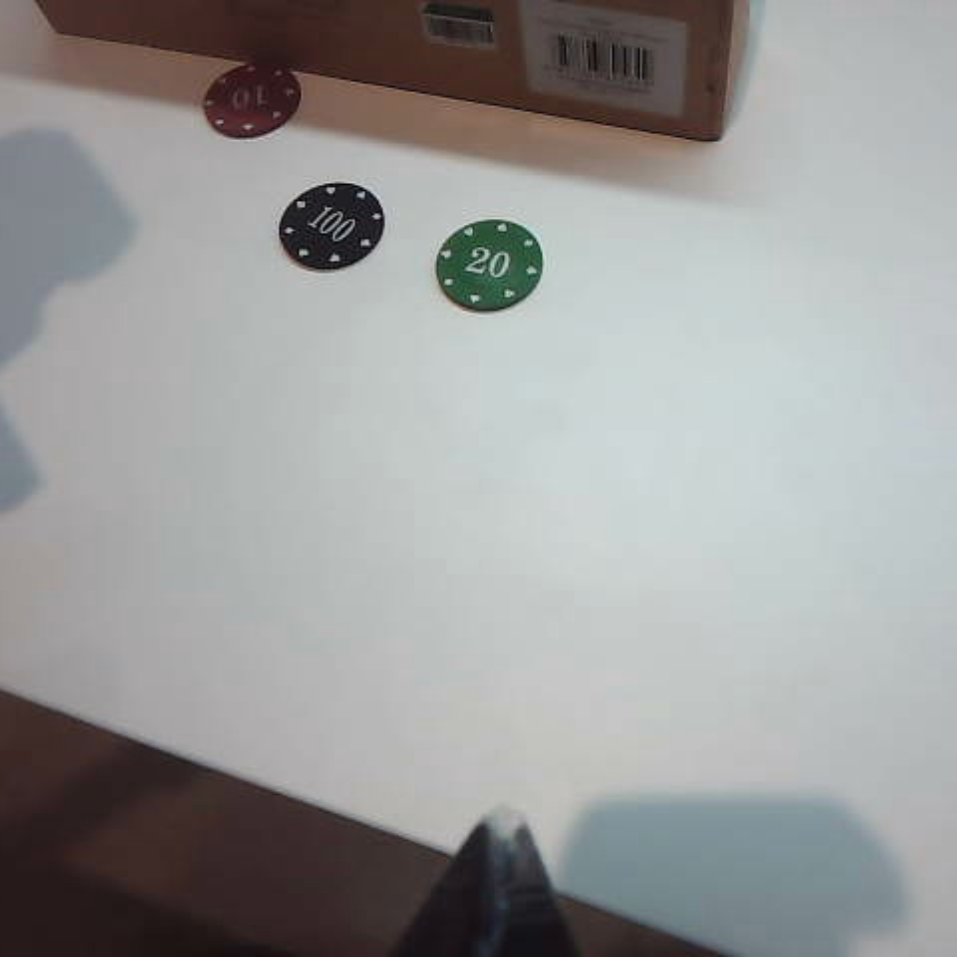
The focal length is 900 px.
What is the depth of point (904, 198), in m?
0.328
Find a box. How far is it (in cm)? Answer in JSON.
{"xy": [642, 64], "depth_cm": 32.2}
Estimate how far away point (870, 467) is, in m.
0.285
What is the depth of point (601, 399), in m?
0.301
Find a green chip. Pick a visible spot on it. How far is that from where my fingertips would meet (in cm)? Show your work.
Where the fingertips would meet: at (500, 828), depth ≈ 9.6 cm
Green chip: at (491, 258), depth ≈ 32.6 cm
Forward = object depth - fingertip depth = 32.6 - 9.6 = 23.0 cm
Right of the fingertips ≈ -2.5 cm
Down from the fingertips ≈ -11.5 cm
Total distance = sqrt(forward^2 + right^2 + down^2) = sqrt(23.0^2 + (-2.5)^2 + (-11.5)^2) = 25.8 cm
